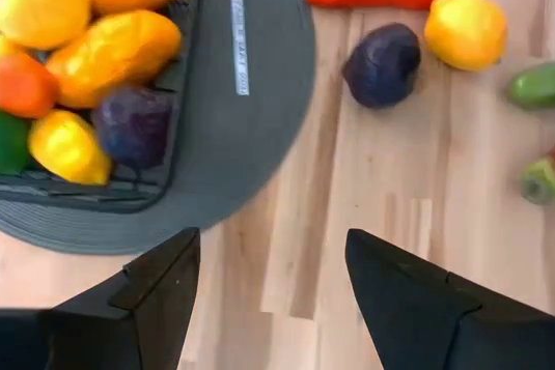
Turn the image a quarter turn counterclockwise. Which of the yellow lemon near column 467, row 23 or the green cucumber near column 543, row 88 would then be further right? The green cucumber.
If this image were projected onto a see-through screen, is the green cucumber on the left or right for viewers on the projector's side? Right.
If the gripper swept sideways toward the yellow lemon, which of its sides, left or right, would the gripper reach last, as seen from the camera? Right.
